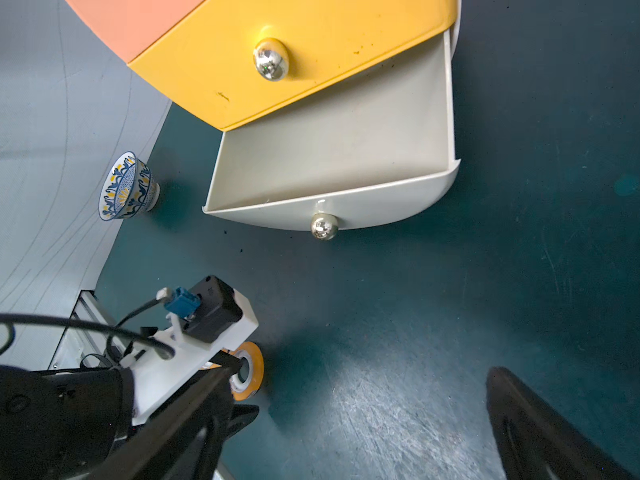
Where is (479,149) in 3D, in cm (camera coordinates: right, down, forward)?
(14.2, -7.4, 22.3)

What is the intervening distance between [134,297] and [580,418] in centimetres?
57.8

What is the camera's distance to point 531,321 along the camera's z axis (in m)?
0.174

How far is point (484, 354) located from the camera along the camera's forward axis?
7.30 inches

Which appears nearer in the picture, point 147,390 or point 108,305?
point 147,390

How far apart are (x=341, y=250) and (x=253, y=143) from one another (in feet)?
0.461

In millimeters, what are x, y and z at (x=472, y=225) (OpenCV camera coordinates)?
(128, -12, 211)

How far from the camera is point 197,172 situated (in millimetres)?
483

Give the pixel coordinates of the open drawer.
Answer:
[334,200]

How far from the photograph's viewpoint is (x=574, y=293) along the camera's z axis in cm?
16.4

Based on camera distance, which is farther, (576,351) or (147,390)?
(147,390)

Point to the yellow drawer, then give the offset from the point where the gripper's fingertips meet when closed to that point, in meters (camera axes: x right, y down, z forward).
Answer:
(334, 63), offset (-0.004, -0.165, 0.093)

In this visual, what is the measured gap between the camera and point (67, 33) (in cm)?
53.1

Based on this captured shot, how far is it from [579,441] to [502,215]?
176mm

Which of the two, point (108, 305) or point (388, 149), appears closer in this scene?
point (388, 149)

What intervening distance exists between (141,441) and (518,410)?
0.322 feet

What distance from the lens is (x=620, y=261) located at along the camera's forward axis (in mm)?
154

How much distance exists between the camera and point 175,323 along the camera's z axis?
7.82 inches

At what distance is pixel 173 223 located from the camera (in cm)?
48.4
